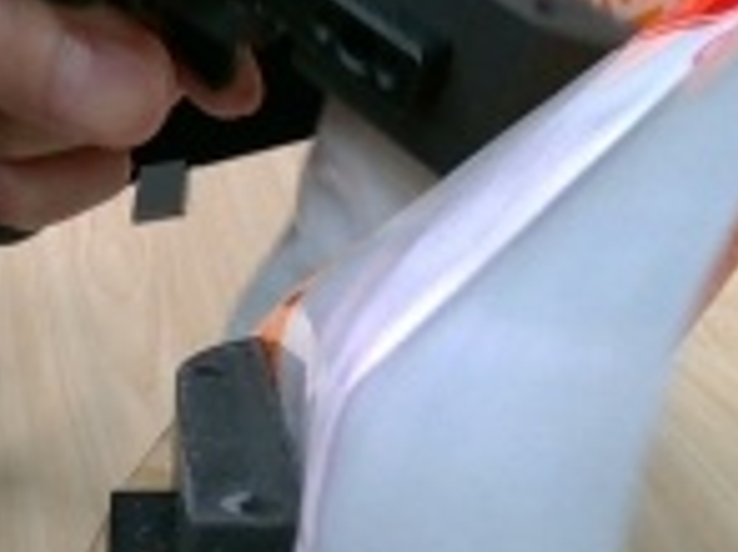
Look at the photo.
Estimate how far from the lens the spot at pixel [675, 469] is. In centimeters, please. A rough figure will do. About 29 centimeters
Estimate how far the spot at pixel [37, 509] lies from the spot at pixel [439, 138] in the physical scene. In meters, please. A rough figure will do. About 0.20 meters
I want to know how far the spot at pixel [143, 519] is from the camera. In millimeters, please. About 93 millimeters
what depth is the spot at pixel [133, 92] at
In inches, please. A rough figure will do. About 7 inches
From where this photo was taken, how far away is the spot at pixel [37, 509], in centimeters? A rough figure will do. About 30 centimeters
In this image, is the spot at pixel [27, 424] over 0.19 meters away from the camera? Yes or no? Yes
